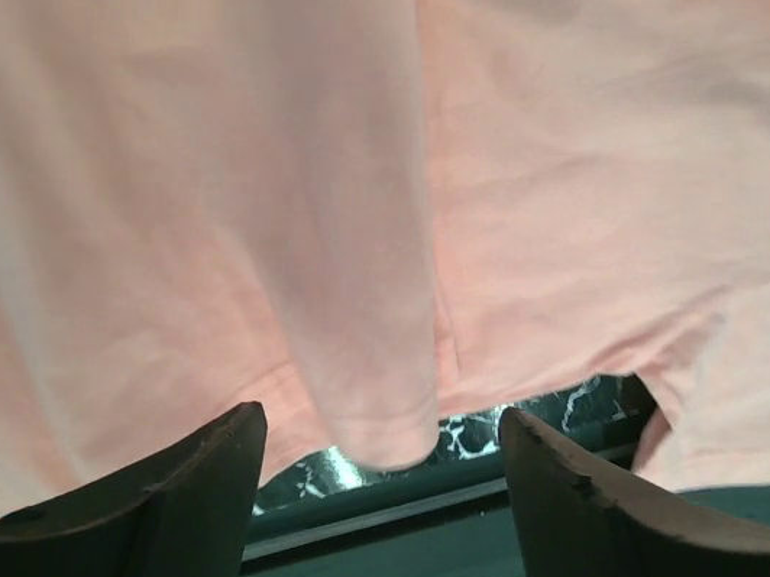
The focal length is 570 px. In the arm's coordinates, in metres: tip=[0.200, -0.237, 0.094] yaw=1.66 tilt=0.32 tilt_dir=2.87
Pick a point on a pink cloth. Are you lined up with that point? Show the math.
Pink cloth: at (372, 217)
Where the gripper would land: (360, 286)
Offset right in the image ≈ 0.005 m
Offset up in the image ≈ 0.023 m
Image right, in the arm's axes = (cos(yaw), sin(yaw)) = (cos(1.66), sin(1.66)) = (-0.089, 0.996)
Image up, in the arm's axes = (-sin(yaw), cos(yaw)) = (-0.996, -0.089)
Move = offset right × image right + offset up × image up = 0.005 × (-0.089, 0.996) + 0.023 × (-0.996, -0.089) = (-0.023, 0.003) m
Target = tip + move = (0.200, -0.237) + (-0.023, 0.003) = (0.177, -0.234) m
Distance to move = √((-0.023)² + 0.003²) = 0.023 m
Lined up (within 0.02 m)? 0.023 ≥ 0.02, so no
